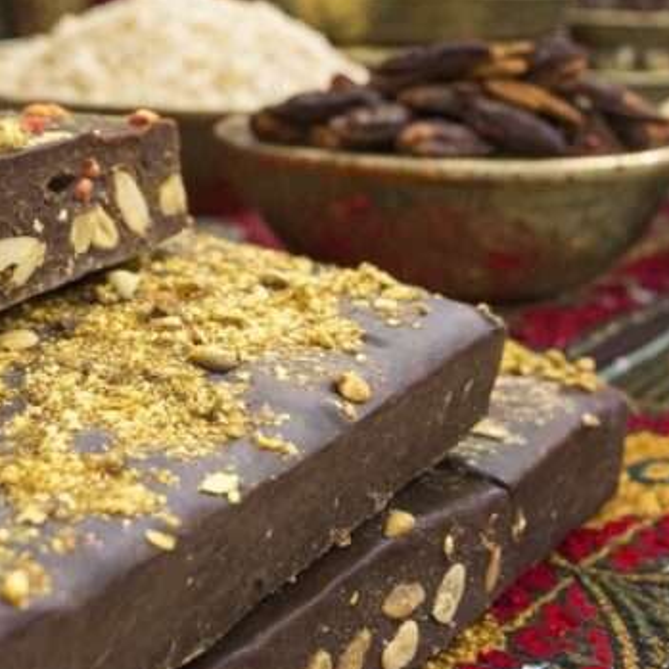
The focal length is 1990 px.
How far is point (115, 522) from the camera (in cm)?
41.8
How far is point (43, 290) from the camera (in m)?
0.498
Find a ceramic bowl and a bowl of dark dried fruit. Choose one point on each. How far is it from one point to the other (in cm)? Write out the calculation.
Ceramic bowl: pixel (455, 211), depth ~ 63.4 cm
Bowl of dark dried fruit: pixel (462, 169), depth ~ 62.5 cm
Offset across the image ~ 1.4 cm
Depth offset = 63.4 - 62.5 = 0.9 cm
Distance = sqrt(offset across the image**2 + depth offset**2) = sqrt(1.4**2 + 0.9**2) = 1.7 cm
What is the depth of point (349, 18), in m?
0.902
